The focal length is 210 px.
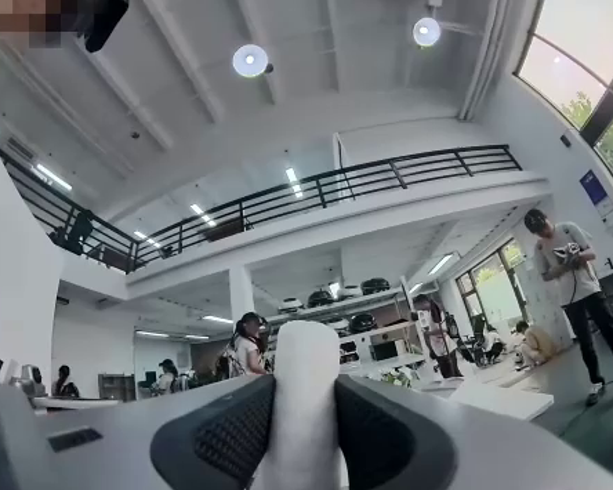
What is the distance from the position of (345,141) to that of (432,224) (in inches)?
95.28

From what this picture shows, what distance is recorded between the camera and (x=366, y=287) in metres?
2.56

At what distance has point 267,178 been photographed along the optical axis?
646.5cm

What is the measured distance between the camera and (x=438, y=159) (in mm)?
3264

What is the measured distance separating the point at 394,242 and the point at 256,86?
469.5cm

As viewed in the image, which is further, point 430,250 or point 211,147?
point 211,147

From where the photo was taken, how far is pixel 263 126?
452.1 cm

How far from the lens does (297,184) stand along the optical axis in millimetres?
3493

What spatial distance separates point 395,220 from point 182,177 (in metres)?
4.46

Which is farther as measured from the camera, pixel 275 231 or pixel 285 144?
pixel 285 144

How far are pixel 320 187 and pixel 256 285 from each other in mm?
2375

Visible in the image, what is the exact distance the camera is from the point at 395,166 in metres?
3.29

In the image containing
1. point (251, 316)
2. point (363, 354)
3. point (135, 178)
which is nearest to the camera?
point (251, 316)

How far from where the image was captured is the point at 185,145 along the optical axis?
4868mm

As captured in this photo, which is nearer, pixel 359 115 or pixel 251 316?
pixel 251 316

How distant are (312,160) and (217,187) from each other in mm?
3083

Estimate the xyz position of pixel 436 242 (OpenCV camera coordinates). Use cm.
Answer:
(253.5, -10.6, 367.8)

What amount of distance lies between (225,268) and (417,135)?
431.1 centimetres

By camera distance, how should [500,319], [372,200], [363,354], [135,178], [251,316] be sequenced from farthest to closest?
[363,354] > [135,178] > [500,319] > [372,200] > [251,316]

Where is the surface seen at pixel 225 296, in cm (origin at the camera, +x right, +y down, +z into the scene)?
(-187.7, 115.2, 453.4)

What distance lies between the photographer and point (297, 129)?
4290mm

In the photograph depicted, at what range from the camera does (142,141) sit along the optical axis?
4.59 meters

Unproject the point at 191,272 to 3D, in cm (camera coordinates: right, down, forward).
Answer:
(-178.2, 39.3, 296.4)
